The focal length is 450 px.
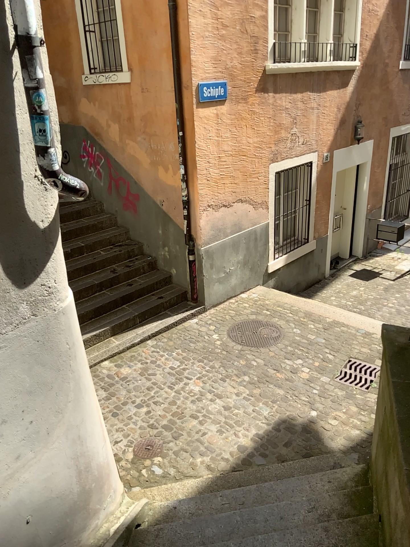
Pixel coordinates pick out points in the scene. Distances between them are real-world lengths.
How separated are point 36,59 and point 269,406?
3819 millimetres

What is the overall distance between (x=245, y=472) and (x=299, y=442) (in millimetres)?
642

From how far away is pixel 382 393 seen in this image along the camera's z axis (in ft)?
9.14

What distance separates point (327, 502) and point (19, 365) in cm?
210

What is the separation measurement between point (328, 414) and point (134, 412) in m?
1.88

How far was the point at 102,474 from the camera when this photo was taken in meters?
2.60

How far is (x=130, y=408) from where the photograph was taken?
450 cm

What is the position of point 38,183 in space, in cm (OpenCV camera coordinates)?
(-65, -34, 175)

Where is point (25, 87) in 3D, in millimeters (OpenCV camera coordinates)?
(-639, -653, 1607)

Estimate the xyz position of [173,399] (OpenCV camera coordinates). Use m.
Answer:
(-0.34, 1.31, 4.66)

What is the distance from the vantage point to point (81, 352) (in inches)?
87.9

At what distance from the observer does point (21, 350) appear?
1866mm

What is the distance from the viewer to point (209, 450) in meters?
3.88

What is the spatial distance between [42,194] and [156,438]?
2.89m

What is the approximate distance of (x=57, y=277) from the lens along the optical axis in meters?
2.01

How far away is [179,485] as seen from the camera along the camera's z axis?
3434mm

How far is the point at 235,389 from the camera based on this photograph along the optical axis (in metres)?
4.86

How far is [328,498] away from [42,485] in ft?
5.94
